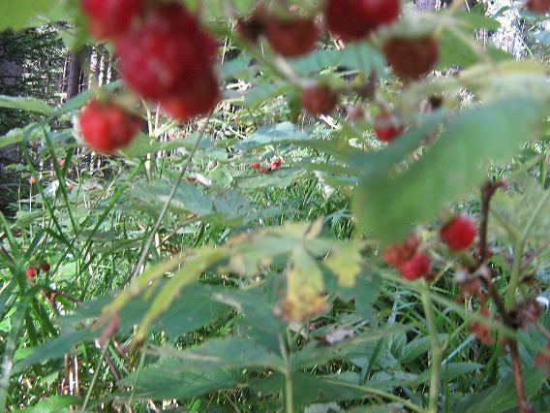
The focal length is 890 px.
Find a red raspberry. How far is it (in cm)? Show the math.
Position in the image: (107, 126)
Endpoints: (78, 118), (137, 133)
Apparent span = sqrt((137 - 78)^2 + (133 - 118)^2) = 61 px
Physical span ≈ 1.5 cm
Depth = focal length * physical span / apparent span = 890 * 1.5 / 61 = 21.9 cm
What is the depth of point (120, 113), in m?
0.23
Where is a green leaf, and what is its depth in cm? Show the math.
Position in the image: (446, 166)
Endpoints: (361, 226), (539, 104)
Apparent span = sqrt((539 - 361)^2 + (226 - 104)^2) = 216 px
Physical span ≈ 4.7 cm
Depth = focal length * physical span / apparent span = 890 * 4.7 / 216 = 19.4 cm
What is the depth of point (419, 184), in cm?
19.6
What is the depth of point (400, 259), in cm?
26.9
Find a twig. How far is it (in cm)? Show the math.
Position in the image: (165, 207)
Endpoints: (126, 283), (211, 116)
Apparent span = sqrt((211 - 126)^2 + (283 - 116)^2) = 187 px
Physical span ≈ 8.7 cm
Depth = focal length * physical span / apparent span = 890 * 8.7 / 187 = 41.4 cm
